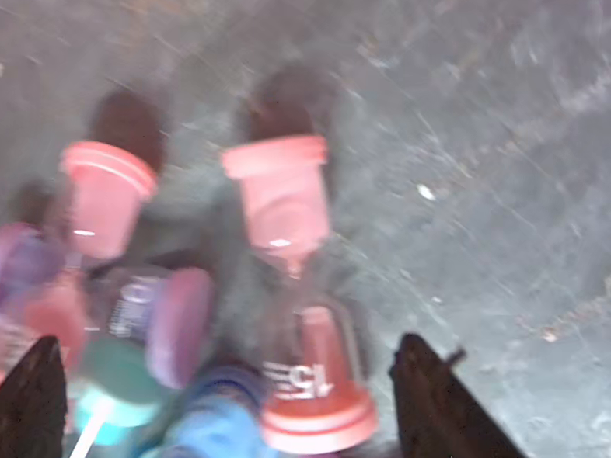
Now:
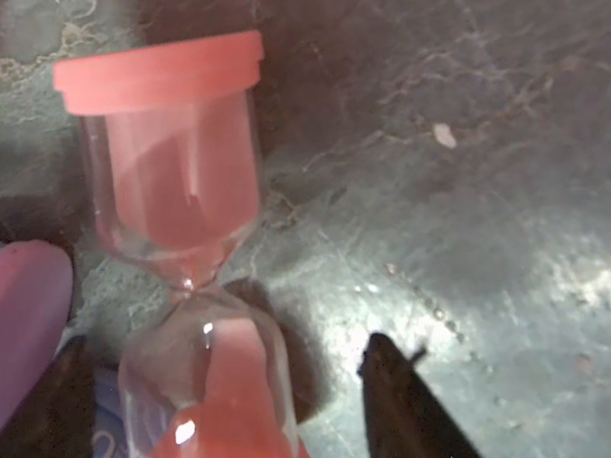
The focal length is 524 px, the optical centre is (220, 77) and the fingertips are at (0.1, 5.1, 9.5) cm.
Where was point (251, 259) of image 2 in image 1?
[324, 276]
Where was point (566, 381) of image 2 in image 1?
[512, 333]
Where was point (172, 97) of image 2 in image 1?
[288, 164]
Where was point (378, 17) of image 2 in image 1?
[384, 131]
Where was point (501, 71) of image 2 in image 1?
[450, 155]
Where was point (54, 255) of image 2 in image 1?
[206, 276]
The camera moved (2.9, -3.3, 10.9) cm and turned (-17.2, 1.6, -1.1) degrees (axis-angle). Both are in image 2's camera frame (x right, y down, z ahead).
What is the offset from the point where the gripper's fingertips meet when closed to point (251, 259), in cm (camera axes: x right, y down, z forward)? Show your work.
Same point in image 1: (324, 276)
Lens distortion: small
Corrected for the turn = (324, 276) rotated by (17.2, -1.6, 1.1) degrees = (301, 111)
Parallax in y = 111 − 259 = -148 px
Pixels from centre = 111 − 77 = 34 px
Depth = (focal length × move down − pixels from centre × move ahead) ÷ parallax = (524 × (-3.3) − 34 × 10.9) ÷ (-148) = (-1729.2 − 370.6) ÷ (-148) = -2099.8 ÷ (-148) = 14.2 cm
Right of the camera ≈ 0.8 cm
Down from the camera ≈ 4.6 cm
From the fingertips = (right, down, depth) − fingertips = (0.8, 4.6, 14.2) − (0.1, 5.1, 9.5) = (0.7, -0.5, 4.7) cm
Between the fingers? no
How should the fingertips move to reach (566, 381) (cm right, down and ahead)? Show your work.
Same point in image 1: (512, 333)
Lens distortion: small
Corrected for the turn = (512, 333) rotated by (17.2, -1.6, 1.1) degrees = (465, 161)
Parallax in y = 161 − 381 = -220 px
Pixels from centre = 161 − 77 = 84 px
Depth = (focal length × move down − pixels from centre × move ahead) ÷ parallax = (524 × (-3.3) − 84 × 10.9) ÷ (-220) = (-1729.2 − 915.6) ÷ (-220) = -2644.8 ÷ (-220) = 12.0 cm
Right of the camera ≈ 7.9 cm
Down from the camera ≈ 6.5 cm
From the fingertips = (right, down, depth) − fingertips = (7.9, 6.5, 12.0) − (0.1, 5.1, 9.5) = (7.8, 1.4, 2.5) cm
Between the fingers? no
